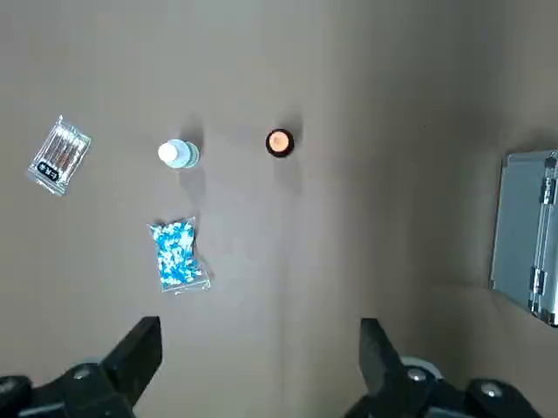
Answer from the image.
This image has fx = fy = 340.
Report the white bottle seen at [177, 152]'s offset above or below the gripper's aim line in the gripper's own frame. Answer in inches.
It's 3.8 in up.
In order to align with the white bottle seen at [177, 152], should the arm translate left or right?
Left, that's it.
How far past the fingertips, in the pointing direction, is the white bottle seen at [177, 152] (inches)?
Roughly 14.9 in.
